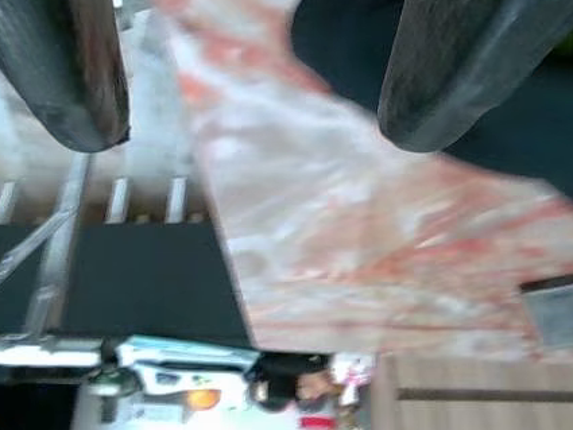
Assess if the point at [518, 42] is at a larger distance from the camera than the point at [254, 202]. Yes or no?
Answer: No
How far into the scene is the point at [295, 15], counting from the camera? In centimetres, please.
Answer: 21.2 cm
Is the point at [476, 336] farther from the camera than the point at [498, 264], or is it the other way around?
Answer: The point at [476, 336]
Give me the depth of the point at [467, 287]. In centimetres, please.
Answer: 47.6 cm
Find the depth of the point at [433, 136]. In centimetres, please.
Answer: 9.2 cm
